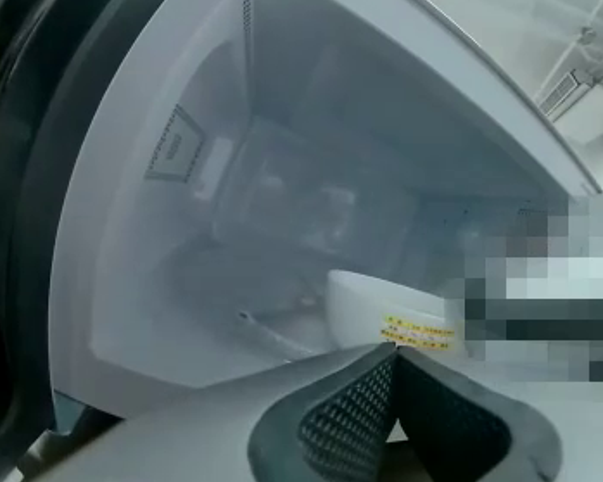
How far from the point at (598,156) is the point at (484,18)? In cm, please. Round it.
207 cm.

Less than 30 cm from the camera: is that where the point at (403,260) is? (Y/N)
N.

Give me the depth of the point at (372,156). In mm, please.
323 mm.

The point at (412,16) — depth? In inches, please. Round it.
4 in.

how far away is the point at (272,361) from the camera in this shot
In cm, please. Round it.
15 cm.

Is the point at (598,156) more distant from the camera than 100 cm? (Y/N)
Y.

